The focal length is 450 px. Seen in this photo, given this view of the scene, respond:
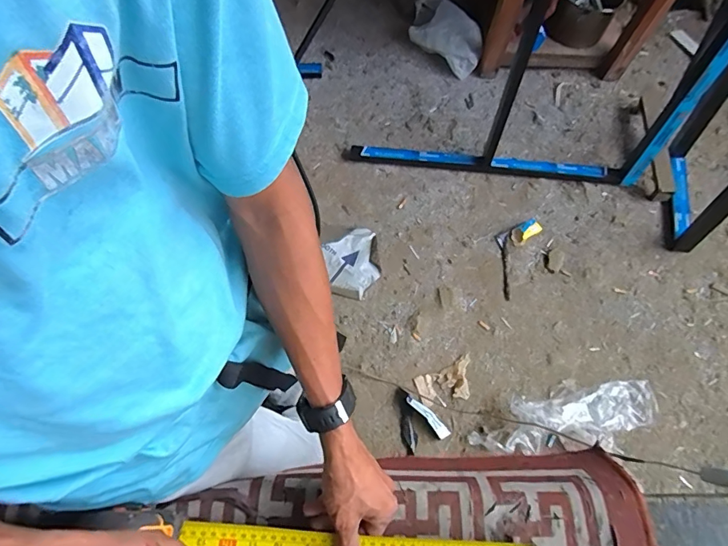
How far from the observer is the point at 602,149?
1549mm

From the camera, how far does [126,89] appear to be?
0.23 m

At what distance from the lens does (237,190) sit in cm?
31.3

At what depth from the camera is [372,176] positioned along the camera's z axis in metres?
1.51

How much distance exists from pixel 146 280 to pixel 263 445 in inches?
15.19

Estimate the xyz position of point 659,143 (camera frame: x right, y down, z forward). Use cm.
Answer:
(88.0, -38.6, 131.6)

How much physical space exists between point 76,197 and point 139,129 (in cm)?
6.2

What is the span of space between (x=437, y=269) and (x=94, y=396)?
1.17m

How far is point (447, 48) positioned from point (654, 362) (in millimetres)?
1216

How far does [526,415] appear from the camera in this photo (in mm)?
1185

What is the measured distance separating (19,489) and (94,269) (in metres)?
0.18

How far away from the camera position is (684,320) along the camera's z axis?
4.359 ft

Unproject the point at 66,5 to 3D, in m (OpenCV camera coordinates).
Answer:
(-0.107, -0.096, 0.164)

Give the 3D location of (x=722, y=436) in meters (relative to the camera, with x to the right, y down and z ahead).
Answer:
(0.964, 0.437, 1.207)

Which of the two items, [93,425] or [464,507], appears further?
[464,507]

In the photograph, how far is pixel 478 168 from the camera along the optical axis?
4.930 ft

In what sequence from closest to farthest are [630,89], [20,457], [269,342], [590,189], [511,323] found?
[20,457], [269,342], [511,323], [590,189], [630,89]

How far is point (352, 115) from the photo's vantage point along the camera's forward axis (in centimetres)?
160.6

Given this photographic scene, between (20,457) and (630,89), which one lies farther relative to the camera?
(630,89)

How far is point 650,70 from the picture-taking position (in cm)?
163.1

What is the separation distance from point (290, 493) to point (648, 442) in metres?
1.09

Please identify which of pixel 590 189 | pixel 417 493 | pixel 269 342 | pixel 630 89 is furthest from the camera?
pixel 630 89

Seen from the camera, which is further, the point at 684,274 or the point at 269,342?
the point at 684,274
